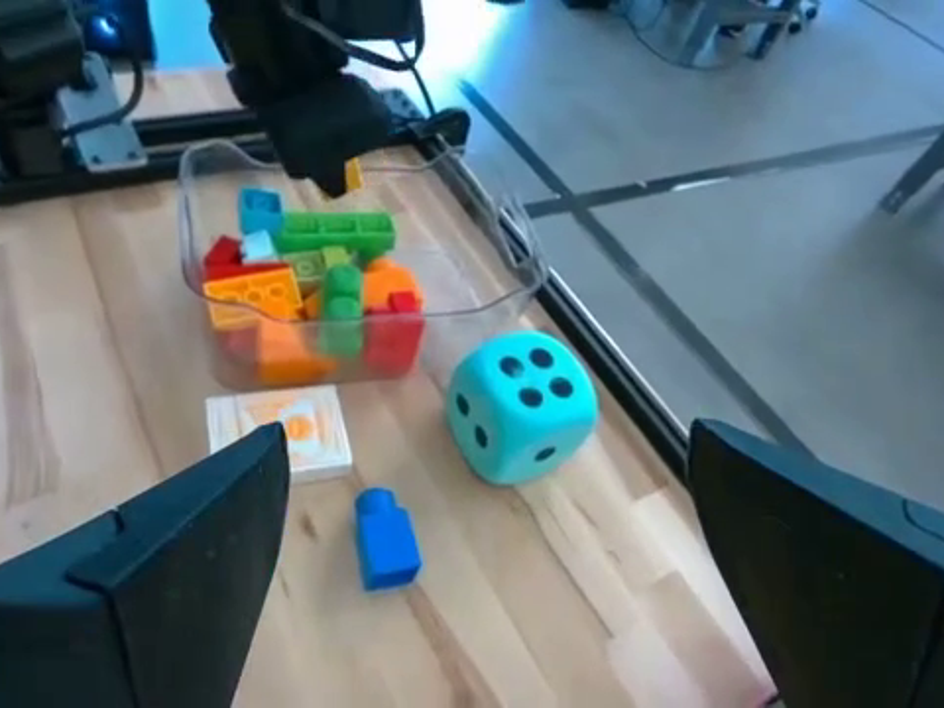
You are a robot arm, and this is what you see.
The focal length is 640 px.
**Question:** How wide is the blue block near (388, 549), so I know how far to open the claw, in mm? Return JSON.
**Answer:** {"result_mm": 35}

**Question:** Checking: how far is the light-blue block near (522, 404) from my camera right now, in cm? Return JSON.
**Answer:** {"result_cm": 42.0}

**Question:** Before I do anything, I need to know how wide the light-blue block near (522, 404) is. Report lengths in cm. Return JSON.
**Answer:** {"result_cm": 10.7}

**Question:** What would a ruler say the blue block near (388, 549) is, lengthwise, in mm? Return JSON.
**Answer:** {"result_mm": 60}

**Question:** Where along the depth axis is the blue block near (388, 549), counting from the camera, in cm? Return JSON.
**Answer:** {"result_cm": 38.9}

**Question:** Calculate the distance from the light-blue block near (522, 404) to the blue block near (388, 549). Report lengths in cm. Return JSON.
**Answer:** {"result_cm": 12.5}

